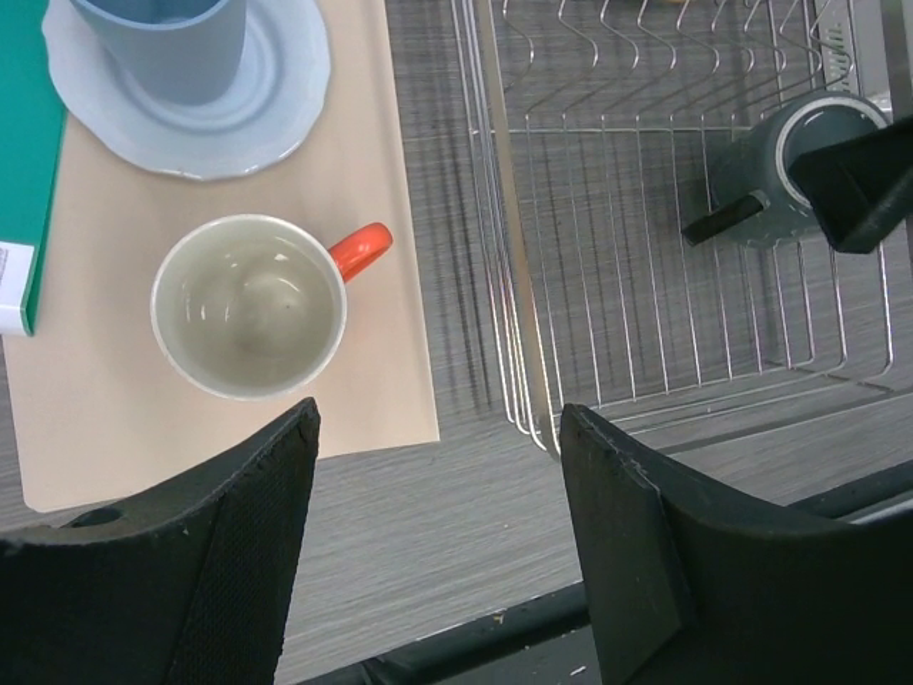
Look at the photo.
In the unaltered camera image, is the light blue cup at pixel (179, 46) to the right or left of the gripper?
Left
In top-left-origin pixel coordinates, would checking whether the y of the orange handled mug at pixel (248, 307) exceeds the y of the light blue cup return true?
Yes
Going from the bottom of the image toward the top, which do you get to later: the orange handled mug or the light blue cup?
The light blue cup
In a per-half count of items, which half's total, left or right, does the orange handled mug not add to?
Right
